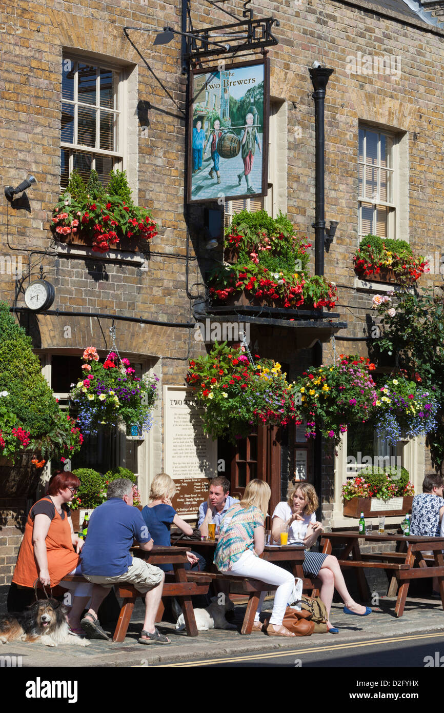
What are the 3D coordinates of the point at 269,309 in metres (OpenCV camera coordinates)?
(0.58, -0.58, 12.88)

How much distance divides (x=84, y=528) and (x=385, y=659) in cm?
370

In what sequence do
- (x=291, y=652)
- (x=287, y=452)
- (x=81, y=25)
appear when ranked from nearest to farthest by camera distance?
(x=291, y=652) → (x=81, y=25) → (x=287, y=452)

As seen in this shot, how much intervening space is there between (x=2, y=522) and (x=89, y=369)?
6.12ft

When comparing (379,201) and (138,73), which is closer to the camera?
(138,73)

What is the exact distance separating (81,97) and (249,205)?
293 centimetres

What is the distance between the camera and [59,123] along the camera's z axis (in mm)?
11539

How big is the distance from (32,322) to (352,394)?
427 cm

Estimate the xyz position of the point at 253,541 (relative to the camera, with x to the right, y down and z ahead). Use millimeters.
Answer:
(313, 1836, 10406)

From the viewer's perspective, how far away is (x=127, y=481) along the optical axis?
32.5ft

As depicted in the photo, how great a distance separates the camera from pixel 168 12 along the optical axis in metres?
12.8

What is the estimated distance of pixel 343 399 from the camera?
13117 mm

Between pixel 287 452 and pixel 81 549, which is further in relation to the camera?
pixel 287 452

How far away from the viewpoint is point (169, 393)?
12.5m

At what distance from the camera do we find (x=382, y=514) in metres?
15.0

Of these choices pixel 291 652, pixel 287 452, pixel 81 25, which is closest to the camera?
pixel 291 652

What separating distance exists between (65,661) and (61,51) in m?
6.63

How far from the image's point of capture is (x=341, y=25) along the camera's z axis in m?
15.1

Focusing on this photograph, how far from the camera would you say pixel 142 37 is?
490 inches

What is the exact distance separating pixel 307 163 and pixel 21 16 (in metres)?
4.73

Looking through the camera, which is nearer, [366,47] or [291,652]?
[291,652]

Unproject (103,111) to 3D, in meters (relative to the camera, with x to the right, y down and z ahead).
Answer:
(-1.38, -2.87, 12.27)

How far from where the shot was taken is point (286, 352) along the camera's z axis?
1398 cm
